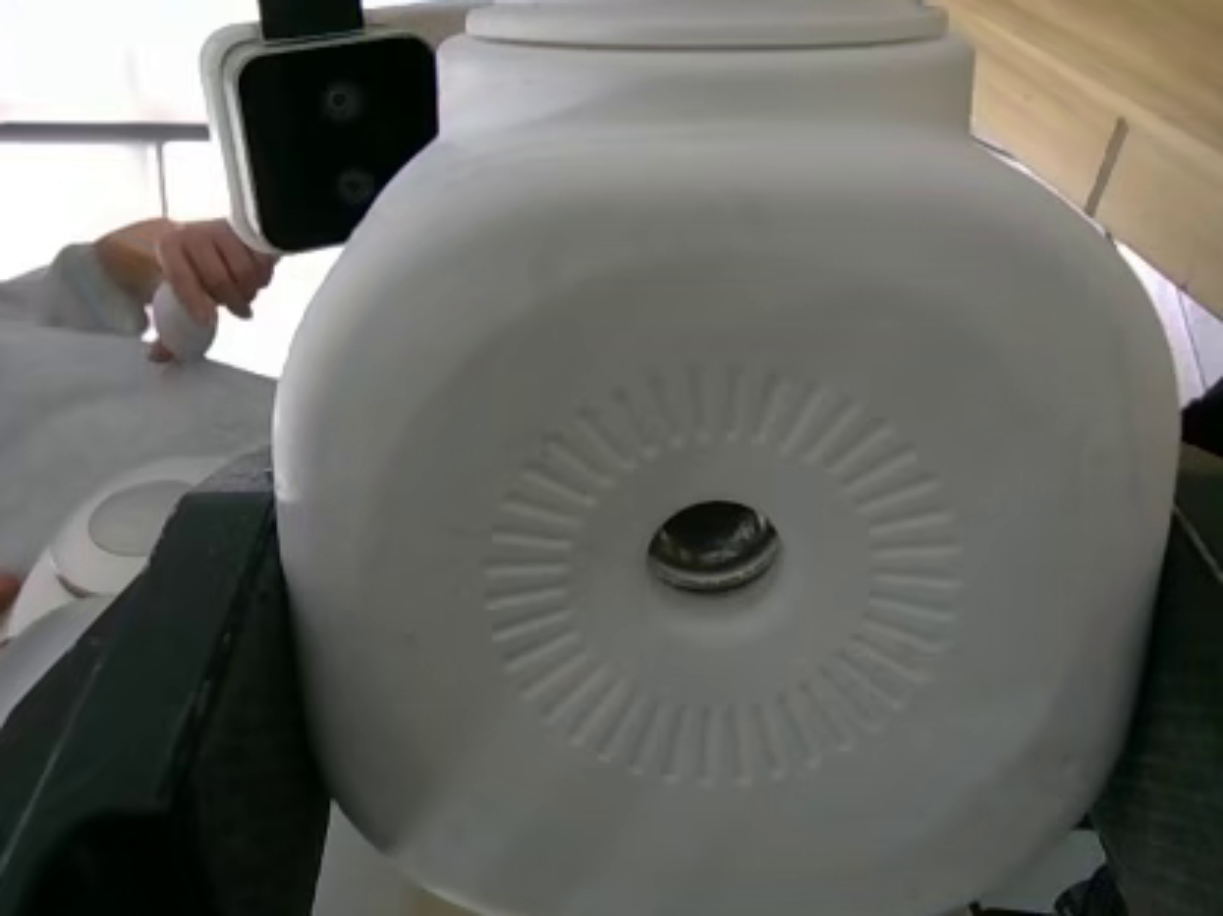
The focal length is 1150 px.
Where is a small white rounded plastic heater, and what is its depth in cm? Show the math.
Position in the image: (726, 428)
Opposite edges: (287, 377), (1171, 377)
Apparent size = 1171 - 287 = 884 px
Real size ≈ 5.6 cm
Depth = focal length · real size / apparent size = 1150 · 5.6 / 884 = 7.3 cm
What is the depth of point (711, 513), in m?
0.079
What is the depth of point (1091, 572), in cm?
7.4
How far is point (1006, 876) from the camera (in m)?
0.081
